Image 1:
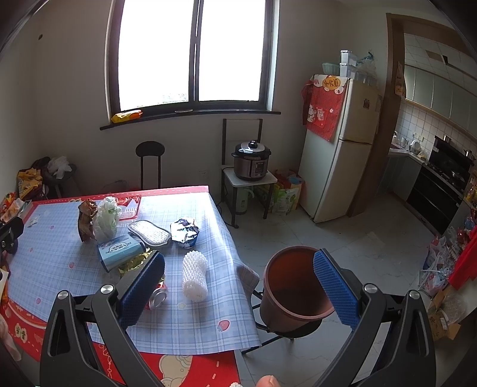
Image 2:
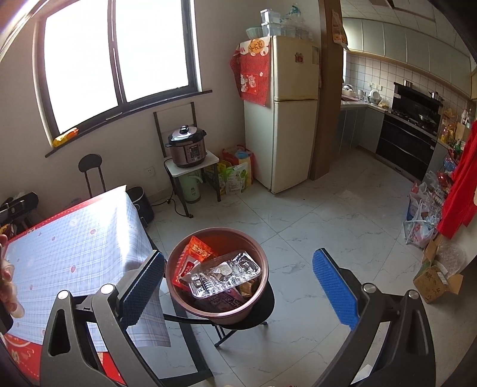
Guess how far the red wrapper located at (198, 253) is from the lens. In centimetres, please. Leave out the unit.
46.5
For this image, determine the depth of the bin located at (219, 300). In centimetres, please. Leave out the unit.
43.6
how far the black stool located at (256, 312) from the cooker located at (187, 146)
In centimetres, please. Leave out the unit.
109.8
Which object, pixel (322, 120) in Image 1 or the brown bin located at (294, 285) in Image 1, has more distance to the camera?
pixel (322, 120) in Image 1
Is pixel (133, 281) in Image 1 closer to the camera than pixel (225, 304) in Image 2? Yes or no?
yes
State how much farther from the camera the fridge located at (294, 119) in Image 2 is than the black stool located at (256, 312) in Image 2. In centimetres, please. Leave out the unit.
74.8
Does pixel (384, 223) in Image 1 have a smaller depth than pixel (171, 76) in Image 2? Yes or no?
no
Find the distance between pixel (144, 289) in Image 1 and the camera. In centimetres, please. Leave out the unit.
8.2
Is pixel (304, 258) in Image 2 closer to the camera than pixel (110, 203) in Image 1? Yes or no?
no
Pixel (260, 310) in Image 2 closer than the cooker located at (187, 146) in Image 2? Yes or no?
yes
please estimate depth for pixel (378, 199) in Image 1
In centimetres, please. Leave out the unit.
214.5
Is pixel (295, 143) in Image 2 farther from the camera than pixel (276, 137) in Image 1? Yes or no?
no
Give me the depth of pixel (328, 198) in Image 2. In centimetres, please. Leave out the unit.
162.0
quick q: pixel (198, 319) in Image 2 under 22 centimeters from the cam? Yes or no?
no
